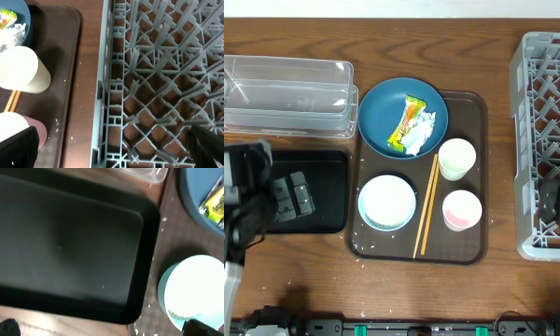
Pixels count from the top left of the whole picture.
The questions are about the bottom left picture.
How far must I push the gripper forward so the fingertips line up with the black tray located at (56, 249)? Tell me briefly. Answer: 0.181 m more.
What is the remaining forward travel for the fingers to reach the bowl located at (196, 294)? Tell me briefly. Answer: I'd say 0.181 m.
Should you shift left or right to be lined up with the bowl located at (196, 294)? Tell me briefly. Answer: The answer is right.
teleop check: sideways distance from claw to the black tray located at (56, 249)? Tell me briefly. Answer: Approximately 0.067 m left.
